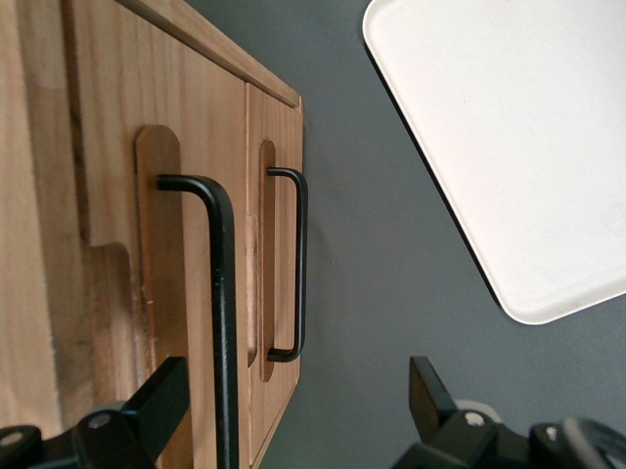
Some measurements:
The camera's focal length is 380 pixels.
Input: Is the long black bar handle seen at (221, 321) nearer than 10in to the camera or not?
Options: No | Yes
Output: Yes
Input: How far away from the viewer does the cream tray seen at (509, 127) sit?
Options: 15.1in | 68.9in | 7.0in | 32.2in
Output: 15.1in
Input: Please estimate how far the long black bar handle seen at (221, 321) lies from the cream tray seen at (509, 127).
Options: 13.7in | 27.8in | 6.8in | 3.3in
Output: 13.7in
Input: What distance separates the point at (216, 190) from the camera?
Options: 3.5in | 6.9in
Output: 6.9in
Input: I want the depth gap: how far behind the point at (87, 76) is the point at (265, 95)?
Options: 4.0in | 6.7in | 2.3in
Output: 6.7in
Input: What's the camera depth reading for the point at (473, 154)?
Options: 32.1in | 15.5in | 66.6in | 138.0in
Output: 15.5in
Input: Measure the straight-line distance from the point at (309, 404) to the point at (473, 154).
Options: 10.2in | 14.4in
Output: 14.4in
